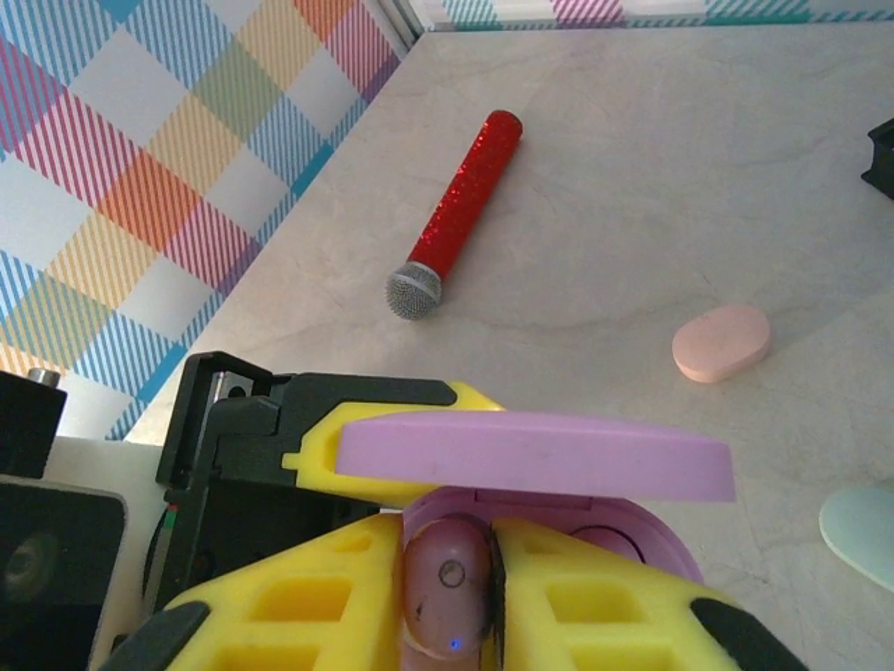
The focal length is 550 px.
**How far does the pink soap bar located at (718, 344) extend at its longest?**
About 5.9 cm, I think.

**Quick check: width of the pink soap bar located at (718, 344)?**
Looks like 4.2 cm.

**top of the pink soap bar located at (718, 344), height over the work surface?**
Its top is 2.6 cm up.

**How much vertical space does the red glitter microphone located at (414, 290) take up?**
Its top is 4.8 cm up.

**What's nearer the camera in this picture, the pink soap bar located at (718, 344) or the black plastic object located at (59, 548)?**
The black plastic object.

